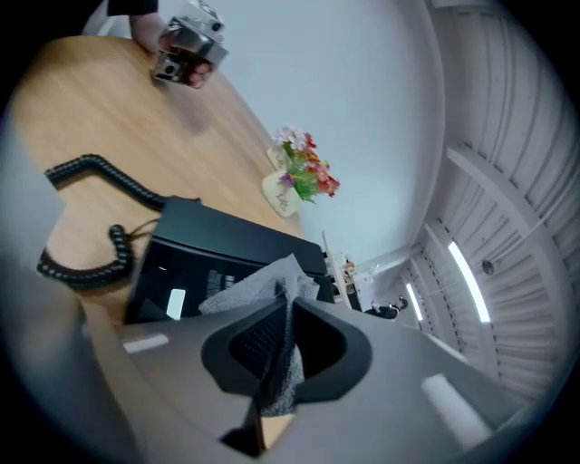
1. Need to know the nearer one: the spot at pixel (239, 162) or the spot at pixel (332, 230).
The spot at pixel (239, 162).
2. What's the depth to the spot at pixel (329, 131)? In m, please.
1.076 meters.
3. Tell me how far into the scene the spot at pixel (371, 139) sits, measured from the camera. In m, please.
1.131 meters.
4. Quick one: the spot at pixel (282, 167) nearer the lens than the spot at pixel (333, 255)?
Yep.
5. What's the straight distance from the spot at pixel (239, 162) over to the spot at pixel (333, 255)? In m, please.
1.019 meters.
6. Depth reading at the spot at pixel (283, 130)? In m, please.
0.459 meters.
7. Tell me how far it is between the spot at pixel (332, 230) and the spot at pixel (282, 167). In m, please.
1.850 meters.
